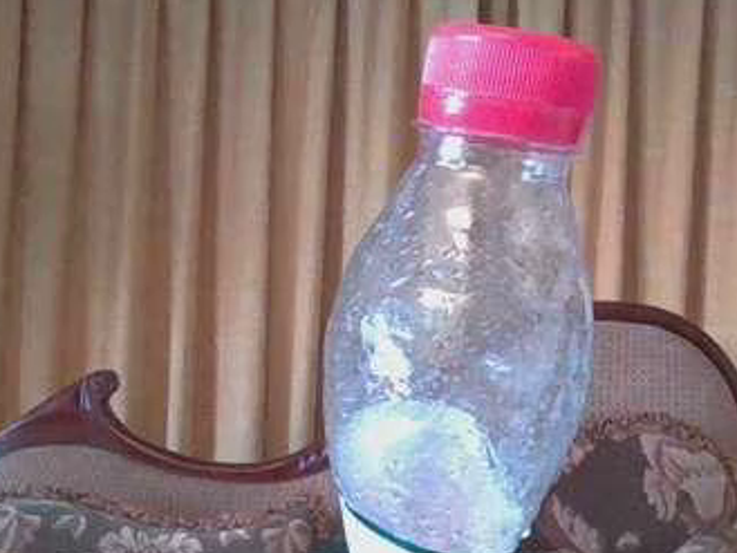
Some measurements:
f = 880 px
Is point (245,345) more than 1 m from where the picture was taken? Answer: yes
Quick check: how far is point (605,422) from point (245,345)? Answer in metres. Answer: My estimate is 1.13 m.
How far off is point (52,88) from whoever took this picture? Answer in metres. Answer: Looks like 2.48 m.
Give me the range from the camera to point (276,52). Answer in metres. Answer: Maybe 2.45 m.
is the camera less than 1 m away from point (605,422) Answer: no
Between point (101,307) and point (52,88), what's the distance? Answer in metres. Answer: Approximately 0.62 m.
